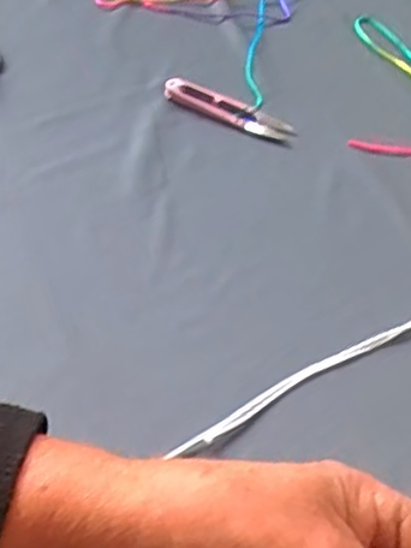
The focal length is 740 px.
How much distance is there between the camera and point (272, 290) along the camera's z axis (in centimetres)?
45.7

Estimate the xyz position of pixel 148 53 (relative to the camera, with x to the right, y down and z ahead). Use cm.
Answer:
(-4.6, -17.7, 58.2)

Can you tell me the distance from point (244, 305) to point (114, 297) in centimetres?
7.8

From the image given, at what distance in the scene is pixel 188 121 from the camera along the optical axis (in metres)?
0.546

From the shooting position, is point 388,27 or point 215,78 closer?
point 215,78

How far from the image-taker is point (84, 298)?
17.59 inches

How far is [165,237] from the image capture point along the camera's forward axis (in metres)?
0.479

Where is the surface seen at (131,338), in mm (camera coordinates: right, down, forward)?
(-43, 37, 434)

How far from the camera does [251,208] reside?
490 millimetres

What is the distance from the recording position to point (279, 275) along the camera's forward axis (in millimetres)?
462

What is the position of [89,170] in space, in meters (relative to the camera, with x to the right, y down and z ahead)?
(-0.080, -0.072, 0.509)

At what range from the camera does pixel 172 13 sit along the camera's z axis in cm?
61.9

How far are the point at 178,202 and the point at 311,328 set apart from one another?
0.415 ft

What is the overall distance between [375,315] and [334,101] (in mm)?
199

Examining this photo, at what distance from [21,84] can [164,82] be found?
0.359 feet

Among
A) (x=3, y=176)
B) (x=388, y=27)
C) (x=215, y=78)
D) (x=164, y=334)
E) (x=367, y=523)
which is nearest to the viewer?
(x=367, y=523)

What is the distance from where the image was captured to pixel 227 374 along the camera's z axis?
1.398 ft

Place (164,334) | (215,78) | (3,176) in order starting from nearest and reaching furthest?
(164,334) < (3,176) < (215,78)

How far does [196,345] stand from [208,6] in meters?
0.330

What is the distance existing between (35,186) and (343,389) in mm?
240

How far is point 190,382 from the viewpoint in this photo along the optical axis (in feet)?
1.387

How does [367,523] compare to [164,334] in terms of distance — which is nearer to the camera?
[367,523]
